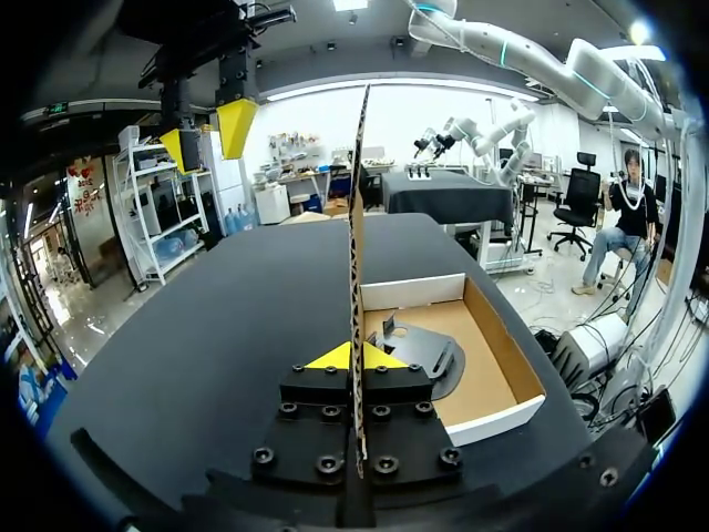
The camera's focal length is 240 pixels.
* **pixel x=288, y=133 camera distance (cm):** 437
* **pixel x=504, y=102 camera distance (cm):** 375
* **pixel x=319, y=192 camera distance (cm):** 437
* **pixel x=229, y=364 camera distance (cm):** 22
* **pixel x=536, y=297 camera distance (cm):** 137
